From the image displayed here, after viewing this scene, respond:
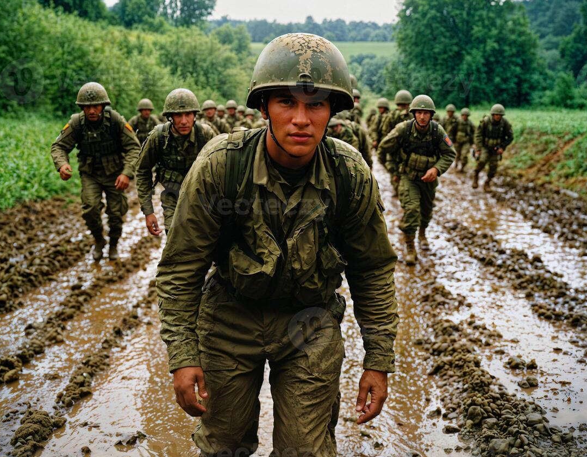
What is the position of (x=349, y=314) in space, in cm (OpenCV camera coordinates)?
(67, 104, 608)

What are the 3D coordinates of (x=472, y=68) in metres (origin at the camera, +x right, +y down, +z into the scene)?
(14.57, -13.06, 40.93)

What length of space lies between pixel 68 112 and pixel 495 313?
18758 millimetres

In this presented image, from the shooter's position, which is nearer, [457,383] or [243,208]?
[243,208]

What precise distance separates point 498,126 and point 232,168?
39.6 ft

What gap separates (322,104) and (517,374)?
3443 millimetres

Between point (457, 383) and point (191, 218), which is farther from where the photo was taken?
point (457, 383)

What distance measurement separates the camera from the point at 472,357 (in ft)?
15.3

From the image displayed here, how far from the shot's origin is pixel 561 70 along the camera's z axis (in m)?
44.3

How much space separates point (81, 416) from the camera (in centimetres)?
390

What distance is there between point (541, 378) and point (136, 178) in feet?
15.9

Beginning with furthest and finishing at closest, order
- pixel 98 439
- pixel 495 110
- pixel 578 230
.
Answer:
pixel 495 110
pixel 578 230
pixel 98 439

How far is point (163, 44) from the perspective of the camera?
106 ft

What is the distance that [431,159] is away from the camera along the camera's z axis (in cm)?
754

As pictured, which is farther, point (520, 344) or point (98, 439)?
point (520, 344)

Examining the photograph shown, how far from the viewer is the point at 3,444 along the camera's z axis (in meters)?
3.51

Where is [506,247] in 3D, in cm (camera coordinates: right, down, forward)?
(350, 31, 830)

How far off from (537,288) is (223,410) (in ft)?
17.2

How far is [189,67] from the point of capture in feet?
104

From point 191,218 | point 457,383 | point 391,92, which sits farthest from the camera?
point 391,92

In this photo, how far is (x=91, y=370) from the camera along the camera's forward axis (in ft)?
14.9

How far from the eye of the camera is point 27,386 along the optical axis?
429 centimetres

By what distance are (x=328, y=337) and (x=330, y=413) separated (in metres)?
0.38
